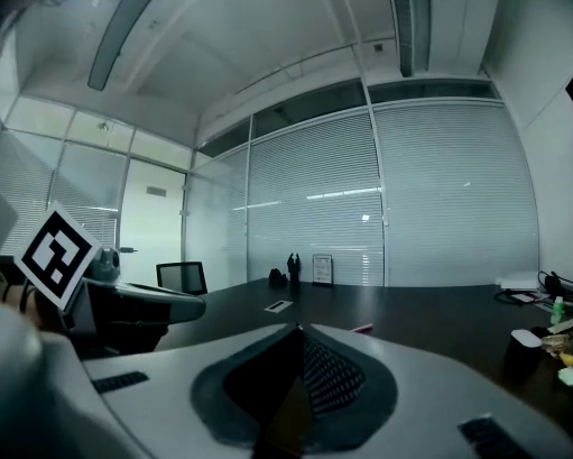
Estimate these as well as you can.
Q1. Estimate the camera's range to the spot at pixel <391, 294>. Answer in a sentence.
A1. It's about 0.87 m away.

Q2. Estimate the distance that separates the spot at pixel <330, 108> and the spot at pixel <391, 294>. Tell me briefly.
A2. Best guess: 1.73 m.

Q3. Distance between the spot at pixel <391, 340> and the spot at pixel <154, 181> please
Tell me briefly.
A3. Around 2.99 m.

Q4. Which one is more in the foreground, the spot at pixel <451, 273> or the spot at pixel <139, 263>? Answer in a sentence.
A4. The spot at pixel <451, 273> is closest.

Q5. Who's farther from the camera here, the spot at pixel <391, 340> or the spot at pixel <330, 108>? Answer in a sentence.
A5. The spot at pixel <330, 108> is deeper.

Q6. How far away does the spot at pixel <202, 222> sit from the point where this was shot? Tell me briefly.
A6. 2.22 m or so.

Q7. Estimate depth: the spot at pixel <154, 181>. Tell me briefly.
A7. 2.09 m.

